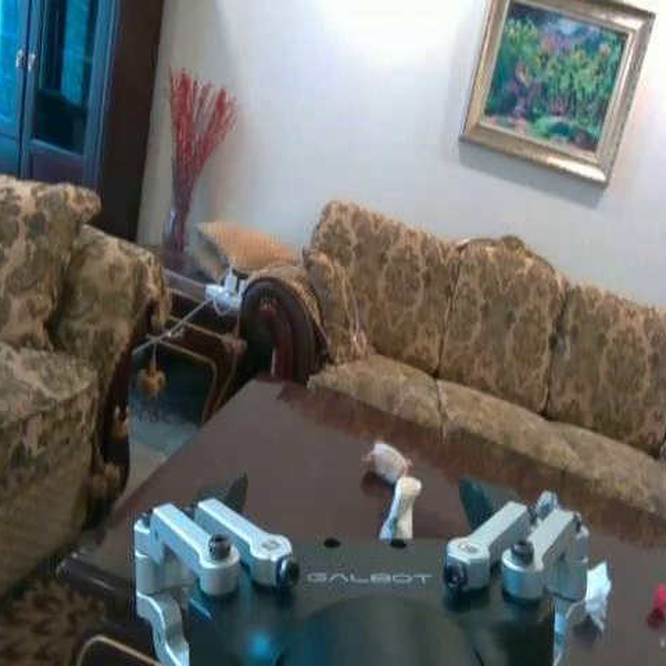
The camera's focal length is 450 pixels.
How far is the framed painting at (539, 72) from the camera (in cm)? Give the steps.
Physical size ≈ 77.0 cm
Endpoints: (480, 56), (631, 98)
Size in the image = √((631 − 480)² + (98 − 56)²) = 157 px
Depth = focal length × physical size ÷ size in the image = 450 × 77.0 ÷ 157 = 220.7 cm
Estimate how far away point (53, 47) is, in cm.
237.0
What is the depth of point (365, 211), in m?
2.325
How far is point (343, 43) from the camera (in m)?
2.494
